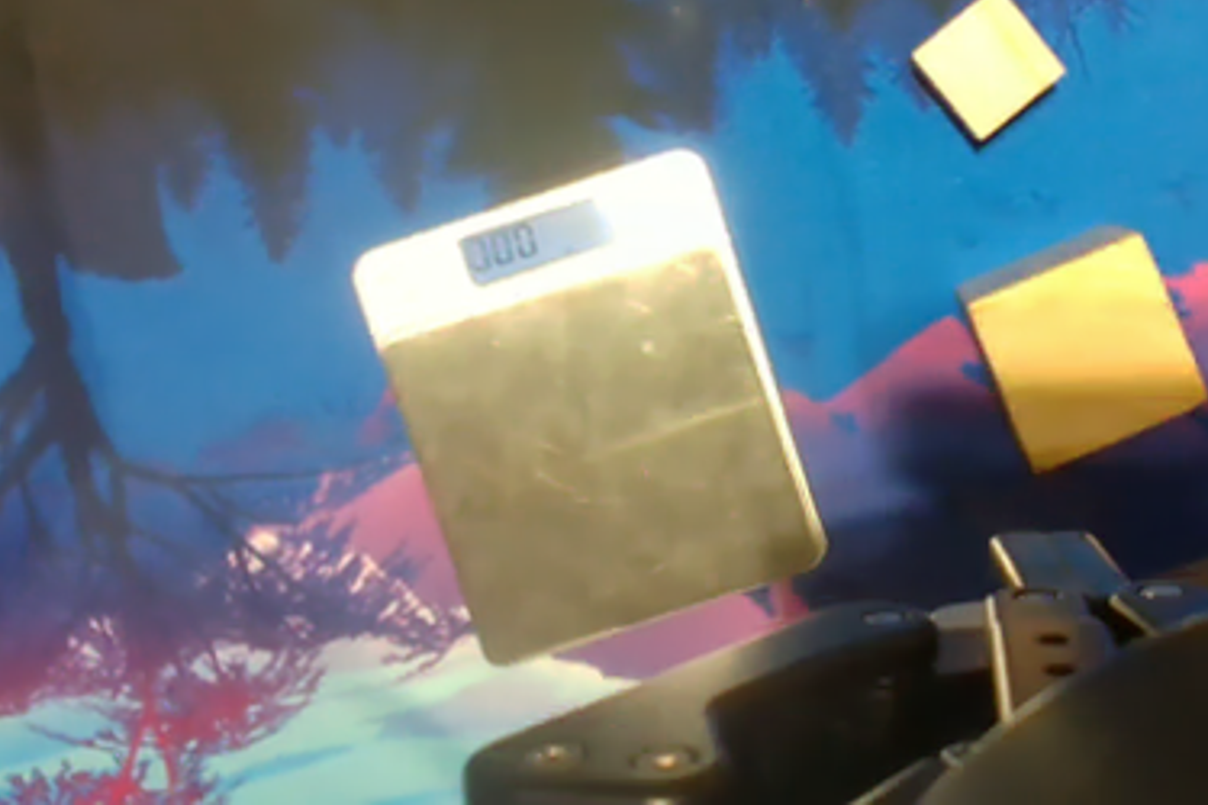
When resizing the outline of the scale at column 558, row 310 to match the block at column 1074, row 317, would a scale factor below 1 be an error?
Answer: No
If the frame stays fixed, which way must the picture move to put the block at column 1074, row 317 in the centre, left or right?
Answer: Left
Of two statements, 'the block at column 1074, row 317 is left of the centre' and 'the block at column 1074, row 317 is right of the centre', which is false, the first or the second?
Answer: The first
